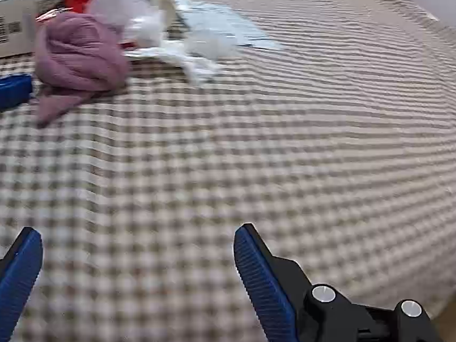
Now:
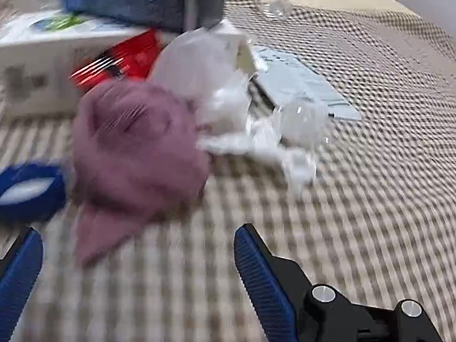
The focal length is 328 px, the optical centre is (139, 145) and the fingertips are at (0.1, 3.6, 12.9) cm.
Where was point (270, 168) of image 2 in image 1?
[178, 68]
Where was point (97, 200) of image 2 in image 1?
[51, 87]
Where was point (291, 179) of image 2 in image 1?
[192, 74]
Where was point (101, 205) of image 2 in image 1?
[54, 89]
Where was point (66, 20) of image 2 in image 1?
out of view
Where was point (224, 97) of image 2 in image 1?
[141, 22]
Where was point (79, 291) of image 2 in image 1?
[36, 141]
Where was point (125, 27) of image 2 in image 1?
out of view
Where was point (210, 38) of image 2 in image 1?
out of view
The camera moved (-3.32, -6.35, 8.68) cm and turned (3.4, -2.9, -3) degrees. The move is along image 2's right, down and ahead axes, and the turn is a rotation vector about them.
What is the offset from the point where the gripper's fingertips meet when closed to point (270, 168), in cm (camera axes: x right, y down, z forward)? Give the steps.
Match in image 1: (178, 68)
Lens distortion: small
With the camera's turn undone = (178, 68) rotated by (-3.4, 2.9, 3) degrees = (198, 90)
Disparity in y = 90 - 168 = -78 px
Pixels from centre = 90 - 145 = -55 px
Depth = (focal length · move down - pixels from centre · move ahead) / disparity = (328 · (-6.35) - (-55) · 8.68) / (-78) = (-2082.8 - (-477.4)) / (-78) = -1605.4 / (-78) = 20.6 cm
Right of the camera ≈ 8.7 cm
Down from the camera ≈ 1.5 cm
Offset = (right, down, depth) - fingertips = (8.7, 1.5, 20.6) - (0.1, 3.6, 12.9) = (8.6, -2.1, 7.7) cm
If I closed now, would that point be between the fingertips? no
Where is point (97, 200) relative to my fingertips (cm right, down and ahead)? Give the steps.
Match in image 1: (51, 87)
Lens distortion: small
With the camera's turn undone = (51, 87) rotated by (-3.4, 2.9, 3) degrees = (72, 103)
Disparity in y = 103 - 200 = -97 px
Pixels from centre = 103 - 145 = -42 px
Depth = (focal length · move down - pixels from centre · move ahead) / disparity = (328 · (-6.35) - (-42) · 8.68) / (-97) = (-2082.8 - (-364.56)) / (-97) = -1718.24 / (-97) = 17.7 cm
Right of the camera = (x - centre x) · depth / focal length = (97 - 139) · 17.7 / 328 = -2.3 cm
Down from the camera = (y - centre y) · depth / focal length = (200 - 145) · 17.7 / 328 = 3.0 cm
Offset = (right, down, depth) - fingertips = (-2.3, 3.0, 17.7) - (0.1, 3.6, 12.9) = (-2.4, -0.6, 4.8) cm
If I closed now, would that point be between the fingertips? no
